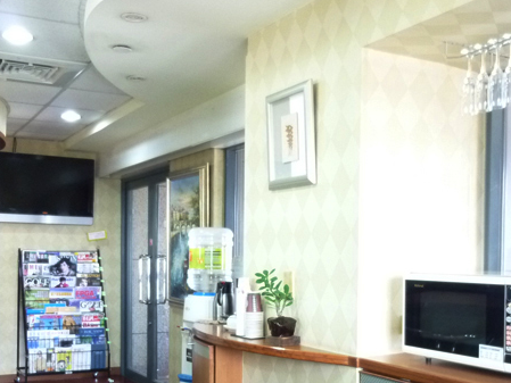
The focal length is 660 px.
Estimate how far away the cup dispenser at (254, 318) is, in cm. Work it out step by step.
Opposite edges: (253, 291), (252, 339)
Real size ≈ 21.7 cm
Size in pixels = √((253 − 252)² + (339 − 291)²) = 48 px
Distance = focal length × real size ÷ size in pixels = 660 × 21.7 ÷ 48 = 298.4 cm
